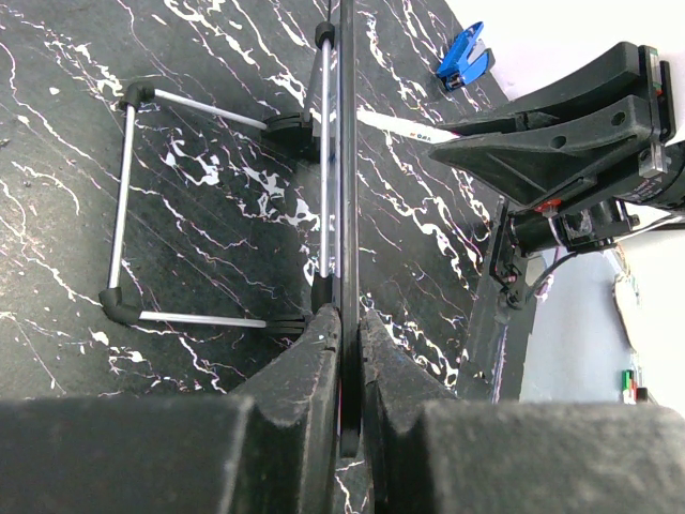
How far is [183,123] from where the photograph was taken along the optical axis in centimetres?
32.5

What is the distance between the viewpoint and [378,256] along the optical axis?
435 millimetres

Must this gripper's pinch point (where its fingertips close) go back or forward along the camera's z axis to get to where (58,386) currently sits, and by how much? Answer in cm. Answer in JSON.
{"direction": "forward", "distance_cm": 9.0}

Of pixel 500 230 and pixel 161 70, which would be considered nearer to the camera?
pixel 161 70

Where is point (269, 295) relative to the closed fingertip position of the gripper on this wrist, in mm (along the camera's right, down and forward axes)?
(-55, 9, 192)

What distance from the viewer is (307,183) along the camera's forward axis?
39.5 centimetres

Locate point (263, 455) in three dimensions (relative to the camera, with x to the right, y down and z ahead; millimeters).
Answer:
(-7, 17, 40)

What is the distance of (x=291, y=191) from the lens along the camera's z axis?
0.380 meters

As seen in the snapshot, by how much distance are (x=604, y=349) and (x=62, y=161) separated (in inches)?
33.40

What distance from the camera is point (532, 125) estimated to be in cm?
29.0

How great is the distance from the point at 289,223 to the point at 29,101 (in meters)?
0.182

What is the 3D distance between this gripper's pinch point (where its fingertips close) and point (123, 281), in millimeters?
180

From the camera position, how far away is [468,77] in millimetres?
616

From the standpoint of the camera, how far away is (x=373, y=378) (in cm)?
8.8

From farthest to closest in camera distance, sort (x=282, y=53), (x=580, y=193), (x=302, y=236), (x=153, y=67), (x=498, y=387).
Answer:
1. (x=498, y=387)
2. (x=282, y=53)
3. (x=302, y=236)
4. (x=153, y=67)
5. (x=580, y=193)

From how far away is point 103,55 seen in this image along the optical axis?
0.979 ft

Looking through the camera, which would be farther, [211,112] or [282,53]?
[282,53]

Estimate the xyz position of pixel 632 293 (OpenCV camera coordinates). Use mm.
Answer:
(598, 76, 928)

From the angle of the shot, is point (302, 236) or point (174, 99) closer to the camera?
point (174, 99)

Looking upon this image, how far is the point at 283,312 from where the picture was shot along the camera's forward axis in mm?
346

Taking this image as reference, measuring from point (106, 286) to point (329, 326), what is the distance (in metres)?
0.198

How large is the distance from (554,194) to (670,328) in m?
0.807

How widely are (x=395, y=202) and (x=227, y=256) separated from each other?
0.207 m

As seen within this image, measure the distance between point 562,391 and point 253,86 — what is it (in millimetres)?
569

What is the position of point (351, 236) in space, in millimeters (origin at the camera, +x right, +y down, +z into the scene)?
(3, -6, 142)

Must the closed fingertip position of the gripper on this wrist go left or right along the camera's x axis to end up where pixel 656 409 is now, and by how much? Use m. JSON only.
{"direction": "right", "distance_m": 0.020}

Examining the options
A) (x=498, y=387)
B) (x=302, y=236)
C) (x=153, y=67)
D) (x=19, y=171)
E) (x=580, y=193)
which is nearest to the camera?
(x=19, y=171)
